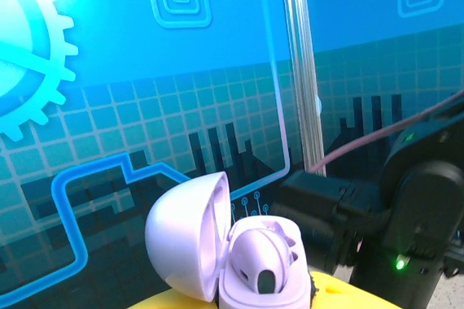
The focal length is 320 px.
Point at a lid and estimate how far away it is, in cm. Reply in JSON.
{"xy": [189, 221], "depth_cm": 6.3}
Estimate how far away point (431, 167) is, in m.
0.164
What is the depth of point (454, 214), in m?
0.163
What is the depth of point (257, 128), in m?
0.694
